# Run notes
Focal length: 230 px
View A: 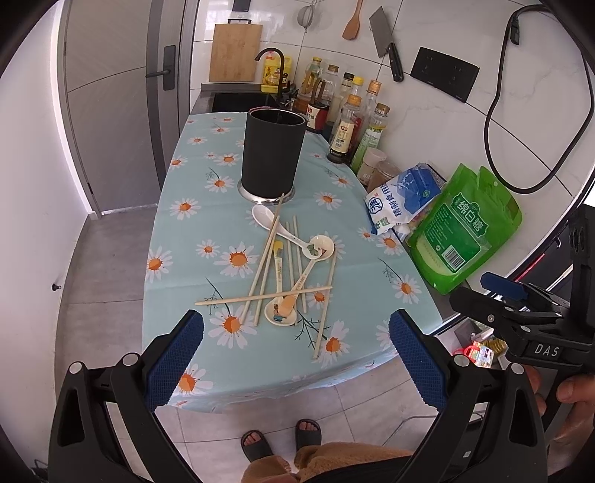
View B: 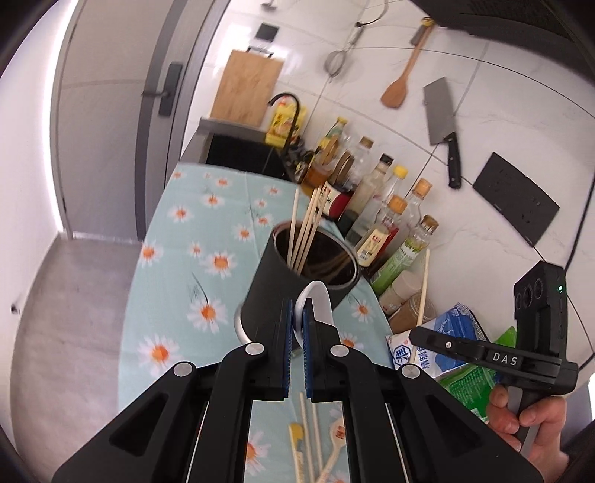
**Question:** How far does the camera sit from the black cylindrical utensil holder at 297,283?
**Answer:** 8.2 inches

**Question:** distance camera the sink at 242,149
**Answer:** 39.4 inches

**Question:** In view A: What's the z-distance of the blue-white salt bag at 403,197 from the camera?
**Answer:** 17.0 inches

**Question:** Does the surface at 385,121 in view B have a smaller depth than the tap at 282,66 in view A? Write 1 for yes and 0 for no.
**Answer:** 1

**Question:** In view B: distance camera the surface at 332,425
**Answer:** 9.6 inches

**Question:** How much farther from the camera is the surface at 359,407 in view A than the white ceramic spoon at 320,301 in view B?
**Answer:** 33.0 inches

